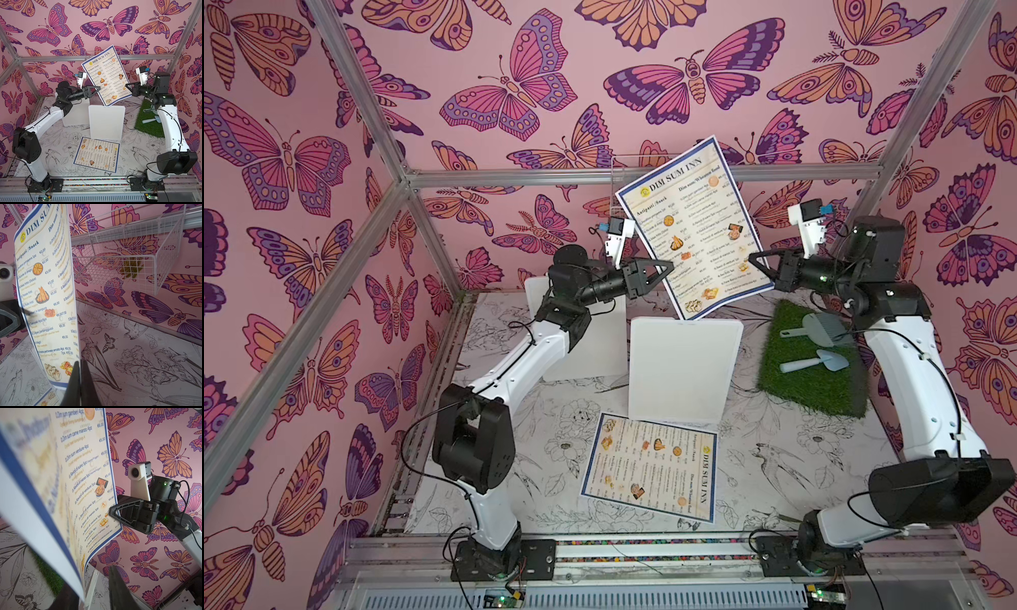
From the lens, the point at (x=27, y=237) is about fifteen centimetres away.
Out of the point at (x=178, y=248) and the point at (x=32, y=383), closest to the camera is the point at (x=178, y=248).
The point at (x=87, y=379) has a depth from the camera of seven centimetres.
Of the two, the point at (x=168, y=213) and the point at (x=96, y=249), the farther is the point at (x=96, y=249).
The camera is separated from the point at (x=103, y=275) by fifty-seven centimetres.
